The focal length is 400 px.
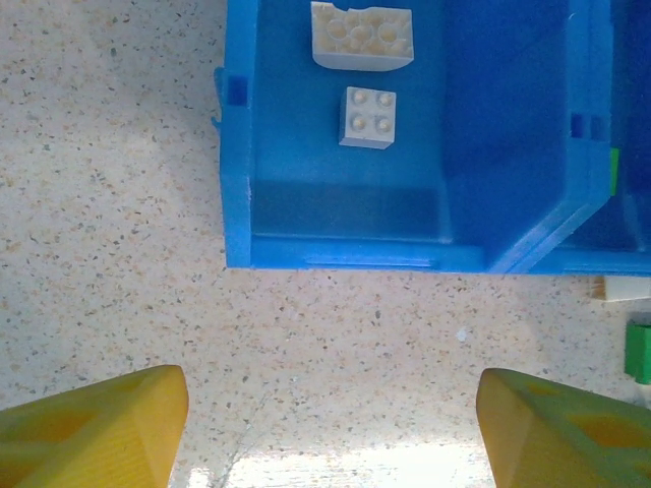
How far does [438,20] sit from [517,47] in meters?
0.083

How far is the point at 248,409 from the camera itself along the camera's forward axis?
0.249 m

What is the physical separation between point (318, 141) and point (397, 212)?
70 mm

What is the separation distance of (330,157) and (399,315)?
4.56 inches

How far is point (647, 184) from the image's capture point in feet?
0.958

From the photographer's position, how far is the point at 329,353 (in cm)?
26.0

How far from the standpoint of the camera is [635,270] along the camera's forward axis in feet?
0.796

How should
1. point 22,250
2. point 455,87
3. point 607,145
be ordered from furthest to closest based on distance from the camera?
point 455,87 → point 22,250 → point 607,145

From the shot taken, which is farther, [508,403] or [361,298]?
[361,298]

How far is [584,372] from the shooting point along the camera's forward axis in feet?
0.967

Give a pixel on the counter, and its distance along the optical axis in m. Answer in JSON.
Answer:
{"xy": [122, 203], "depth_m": 0.238}

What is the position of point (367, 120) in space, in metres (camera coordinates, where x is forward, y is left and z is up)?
(0.243, -0.026, 0.075)

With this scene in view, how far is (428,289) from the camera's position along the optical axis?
10.75 inches

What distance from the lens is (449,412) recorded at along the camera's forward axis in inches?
10.79

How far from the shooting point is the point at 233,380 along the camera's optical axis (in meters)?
0.248

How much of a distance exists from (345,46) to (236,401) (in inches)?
9.03

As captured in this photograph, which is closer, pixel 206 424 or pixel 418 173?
pixel 206 424

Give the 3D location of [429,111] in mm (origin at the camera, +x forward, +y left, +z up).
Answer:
(271, -72, 91)
